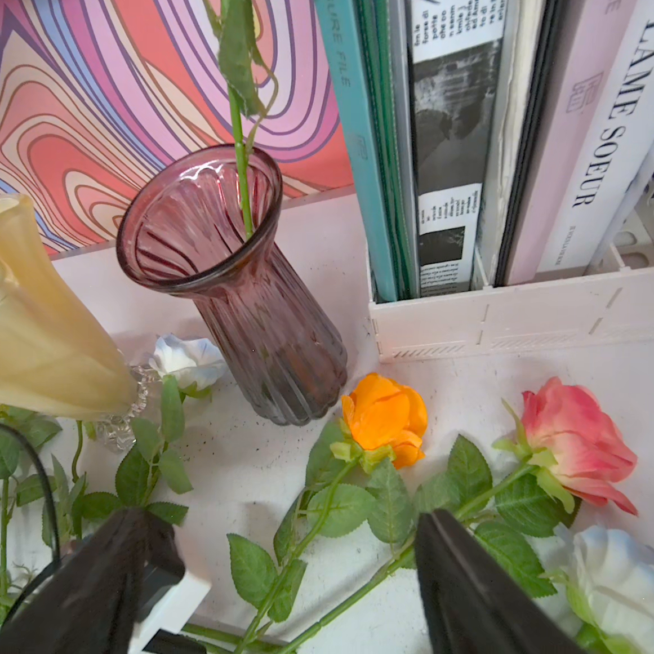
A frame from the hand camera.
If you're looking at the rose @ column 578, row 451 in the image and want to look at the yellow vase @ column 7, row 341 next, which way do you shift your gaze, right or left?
Left.
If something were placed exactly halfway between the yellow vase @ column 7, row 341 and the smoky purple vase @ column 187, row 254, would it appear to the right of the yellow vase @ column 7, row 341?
Yes.
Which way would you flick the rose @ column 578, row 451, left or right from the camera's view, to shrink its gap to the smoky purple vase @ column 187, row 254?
Left.
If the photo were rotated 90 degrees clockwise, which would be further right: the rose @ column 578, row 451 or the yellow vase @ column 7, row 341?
The yellow vase.
